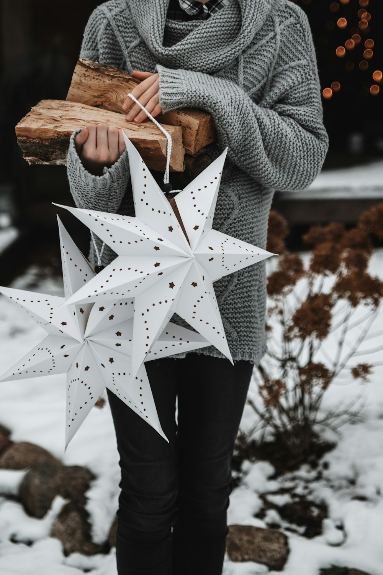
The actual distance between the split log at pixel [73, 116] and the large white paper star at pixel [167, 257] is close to 0.32 m.
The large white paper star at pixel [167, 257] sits 1.33 m from the camera.
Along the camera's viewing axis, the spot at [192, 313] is 1.37 m out.
